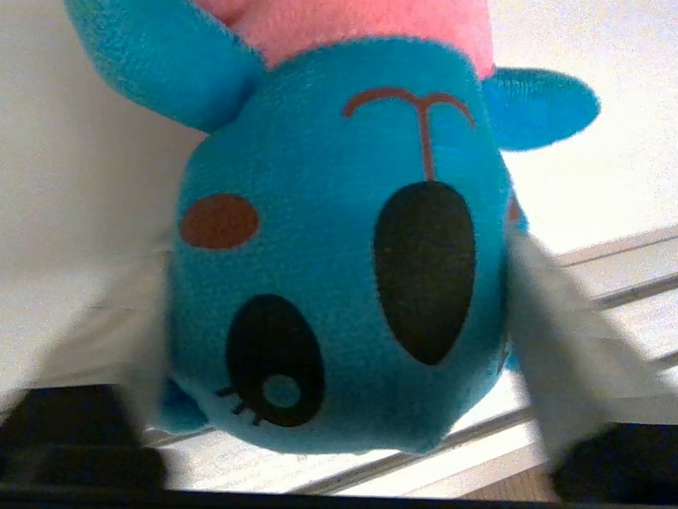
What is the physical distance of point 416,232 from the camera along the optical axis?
0.099 meters

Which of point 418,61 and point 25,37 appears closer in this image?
point 418,61

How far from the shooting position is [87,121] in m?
0.172

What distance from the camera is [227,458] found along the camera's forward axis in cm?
19.4

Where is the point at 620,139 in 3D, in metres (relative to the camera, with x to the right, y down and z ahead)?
(0.151, -0.062, 0.258)

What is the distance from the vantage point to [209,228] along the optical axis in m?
0.102

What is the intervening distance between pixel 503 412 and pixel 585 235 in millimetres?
107

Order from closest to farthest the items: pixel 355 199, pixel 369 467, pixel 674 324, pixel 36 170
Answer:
1. pixel 355 199
2. pixel 36 170
3. pixel 369 467
4. pixel 674 324

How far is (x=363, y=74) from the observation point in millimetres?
104

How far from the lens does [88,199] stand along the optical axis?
0.171 m

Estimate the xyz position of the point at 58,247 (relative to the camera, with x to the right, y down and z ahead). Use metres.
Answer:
(-0.108, -0.003, 0.166)

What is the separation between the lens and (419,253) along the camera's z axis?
100 millimetres

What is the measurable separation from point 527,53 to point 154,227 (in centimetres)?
20.3

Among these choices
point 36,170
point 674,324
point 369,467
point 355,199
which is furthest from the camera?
point 674,324

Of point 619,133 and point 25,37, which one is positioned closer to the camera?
point 25,37

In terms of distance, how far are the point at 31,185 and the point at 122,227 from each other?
0.037 m

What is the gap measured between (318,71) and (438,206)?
4.1cm

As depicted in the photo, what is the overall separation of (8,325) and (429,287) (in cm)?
15.6

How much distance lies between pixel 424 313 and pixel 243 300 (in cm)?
4.0

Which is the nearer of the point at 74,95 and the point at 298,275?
the point at 298,275

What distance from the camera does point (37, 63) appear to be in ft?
0.543

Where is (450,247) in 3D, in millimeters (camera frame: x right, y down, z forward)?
(24, -1, 102)

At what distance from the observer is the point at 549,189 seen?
24.7cm
